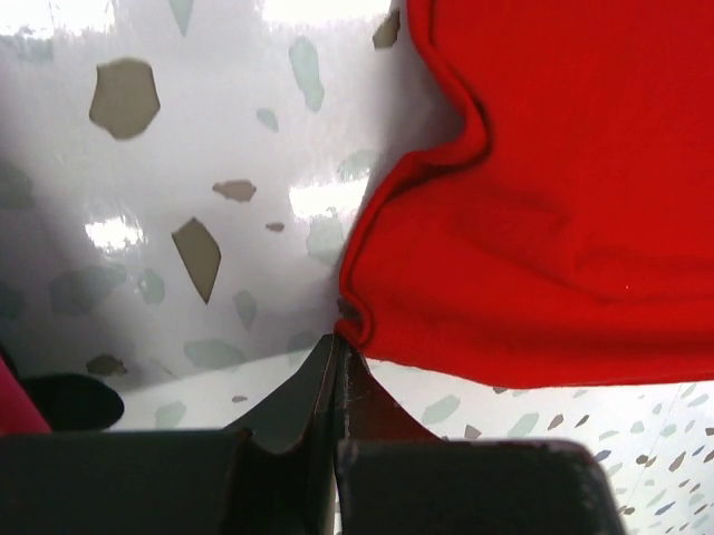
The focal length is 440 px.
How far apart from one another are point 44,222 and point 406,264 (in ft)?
0.334

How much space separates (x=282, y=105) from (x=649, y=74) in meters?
0.122

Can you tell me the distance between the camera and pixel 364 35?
11.1 centimetres

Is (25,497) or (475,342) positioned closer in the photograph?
(25,497)

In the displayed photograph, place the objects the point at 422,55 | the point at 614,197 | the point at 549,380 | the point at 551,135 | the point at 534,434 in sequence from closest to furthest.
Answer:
the point at 422,55 < the point at 551,135 < the point at 614,197 < the point at 549,380 < the point at 534,434

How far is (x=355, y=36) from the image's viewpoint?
11.0 centimetres

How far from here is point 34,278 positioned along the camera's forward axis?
0.113 meters

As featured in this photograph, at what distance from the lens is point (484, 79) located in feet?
0.405

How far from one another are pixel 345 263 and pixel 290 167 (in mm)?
35

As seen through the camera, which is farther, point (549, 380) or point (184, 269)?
point (549, 380)

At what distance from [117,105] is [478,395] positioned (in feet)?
0.571

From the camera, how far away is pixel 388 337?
150 mm

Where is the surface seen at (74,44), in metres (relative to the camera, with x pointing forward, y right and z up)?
(0.093, -0.063, 0.049)

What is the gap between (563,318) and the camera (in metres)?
0.174

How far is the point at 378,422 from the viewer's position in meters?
0.077

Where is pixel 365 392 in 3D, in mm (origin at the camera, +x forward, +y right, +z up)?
(93, 0, -26)

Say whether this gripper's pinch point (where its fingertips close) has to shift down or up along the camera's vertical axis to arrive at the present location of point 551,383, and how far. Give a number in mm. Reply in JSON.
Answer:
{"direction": "down", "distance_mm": 25}

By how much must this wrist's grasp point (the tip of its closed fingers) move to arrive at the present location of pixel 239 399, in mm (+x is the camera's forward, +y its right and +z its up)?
(7, -36, -21)

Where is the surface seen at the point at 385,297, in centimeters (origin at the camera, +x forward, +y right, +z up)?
(14.7, 0.7, -0.9)

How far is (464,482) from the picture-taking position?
32mm

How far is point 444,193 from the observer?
13.7 cm

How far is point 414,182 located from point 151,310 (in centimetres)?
8.8

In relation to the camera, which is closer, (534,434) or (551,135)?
(551,135)

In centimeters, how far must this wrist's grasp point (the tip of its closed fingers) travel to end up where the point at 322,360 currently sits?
3.3

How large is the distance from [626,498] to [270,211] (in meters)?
0.340

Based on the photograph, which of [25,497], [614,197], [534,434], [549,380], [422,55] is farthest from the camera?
[534,434]

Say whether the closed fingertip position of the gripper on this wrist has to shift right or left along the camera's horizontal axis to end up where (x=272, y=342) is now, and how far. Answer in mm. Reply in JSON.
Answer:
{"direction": "left", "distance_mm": 23}
